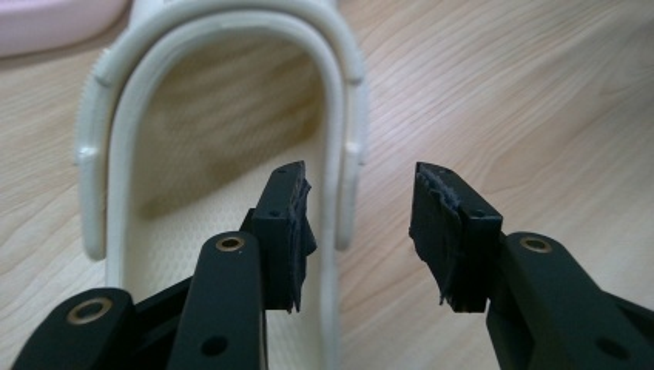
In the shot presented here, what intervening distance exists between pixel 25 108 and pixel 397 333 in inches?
8.92

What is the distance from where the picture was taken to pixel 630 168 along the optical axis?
21.8cm

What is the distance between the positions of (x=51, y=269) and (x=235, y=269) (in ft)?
0.476

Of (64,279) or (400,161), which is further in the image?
(400,161)

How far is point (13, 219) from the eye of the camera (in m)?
0.159

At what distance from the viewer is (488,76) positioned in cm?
22.6

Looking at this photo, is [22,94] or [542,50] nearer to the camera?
[22,94]

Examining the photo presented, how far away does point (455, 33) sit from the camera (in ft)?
0.766

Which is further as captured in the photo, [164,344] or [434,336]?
[434,336]

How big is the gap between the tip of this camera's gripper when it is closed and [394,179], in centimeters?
8.6

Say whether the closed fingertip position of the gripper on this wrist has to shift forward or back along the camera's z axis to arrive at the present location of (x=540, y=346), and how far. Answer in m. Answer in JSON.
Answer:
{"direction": "back", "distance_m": 0.059}

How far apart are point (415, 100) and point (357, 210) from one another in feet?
0.271

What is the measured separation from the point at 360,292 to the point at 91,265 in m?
0.130

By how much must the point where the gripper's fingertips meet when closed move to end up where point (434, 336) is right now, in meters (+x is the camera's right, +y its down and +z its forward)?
(0.045, 0.075, 0.058)

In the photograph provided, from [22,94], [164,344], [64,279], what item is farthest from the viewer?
[22,94]

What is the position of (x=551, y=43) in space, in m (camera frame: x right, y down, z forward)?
(0.164, -0.104, 0.243)

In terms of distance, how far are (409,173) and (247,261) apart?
146 mm

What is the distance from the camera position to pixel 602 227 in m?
0.202

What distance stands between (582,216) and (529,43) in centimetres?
12.7

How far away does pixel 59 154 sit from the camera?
0.171 meters

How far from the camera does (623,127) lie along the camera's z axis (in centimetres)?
22.8

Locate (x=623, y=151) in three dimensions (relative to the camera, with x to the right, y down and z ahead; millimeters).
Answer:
(198, -22, 222)

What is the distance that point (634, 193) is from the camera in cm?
21.3

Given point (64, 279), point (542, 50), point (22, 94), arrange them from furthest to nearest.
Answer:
point (542, 50), point (22, 94), point (64, 279)

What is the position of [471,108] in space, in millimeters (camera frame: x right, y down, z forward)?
(93, -49, 215)

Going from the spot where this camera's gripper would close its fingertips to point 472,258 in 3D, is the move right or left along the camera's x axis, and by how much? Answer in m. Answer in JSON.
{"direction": "right", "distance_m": 0.023}

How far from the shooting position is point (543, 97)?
0.227 meters
